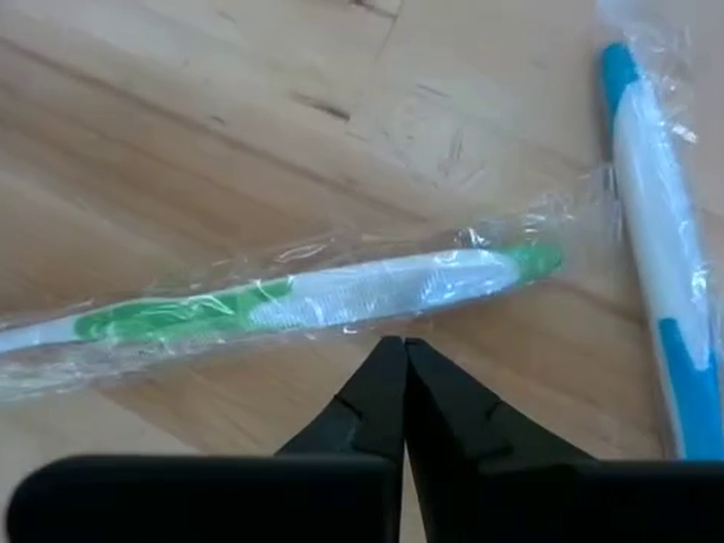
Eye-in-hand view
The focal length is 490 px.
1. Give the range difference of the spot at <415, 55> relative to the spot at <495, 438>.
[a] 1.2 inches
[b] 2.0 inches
b
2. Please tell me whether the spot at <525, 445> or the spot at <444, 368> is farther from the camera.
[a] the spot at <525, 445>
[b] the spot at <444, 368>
b
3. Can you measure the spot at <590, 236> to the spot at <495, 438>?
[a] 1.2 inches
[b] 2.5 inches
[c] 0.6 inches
b
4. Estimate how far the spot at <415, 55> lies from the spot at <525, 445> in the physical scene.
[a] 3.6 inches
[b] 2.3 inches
a
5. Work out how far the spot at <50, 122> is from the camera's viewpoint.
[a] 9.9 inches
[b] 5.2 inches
b
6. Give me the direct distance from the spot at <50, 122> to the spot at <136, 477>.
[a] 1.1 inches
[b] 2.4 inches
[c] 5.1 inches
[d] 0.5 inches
c
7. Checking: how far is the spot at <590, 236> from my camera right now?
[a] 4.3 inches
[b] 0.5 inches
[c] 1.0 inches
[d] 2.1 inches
a
